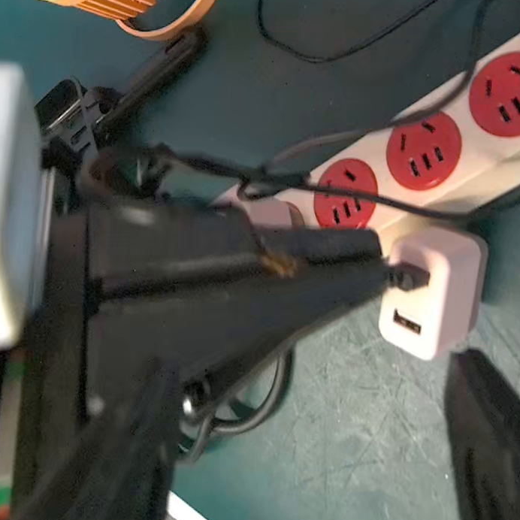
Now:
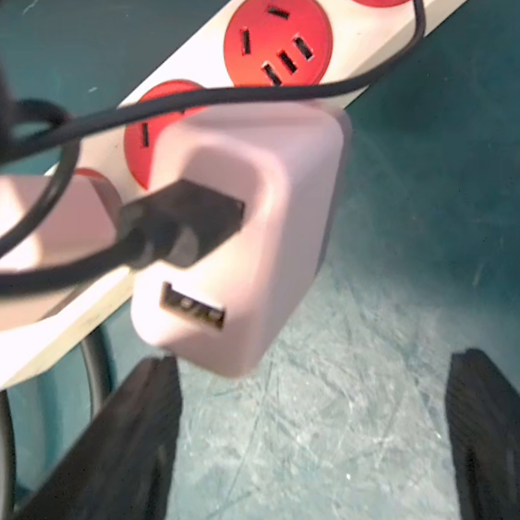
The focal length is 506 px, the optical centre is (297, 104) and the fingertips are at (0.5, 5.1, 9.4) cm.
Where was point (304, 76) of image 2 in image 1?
[435, 173]
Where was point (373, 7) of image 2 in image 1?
[494, 135]
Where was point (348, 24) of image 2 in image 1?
[473, 143]
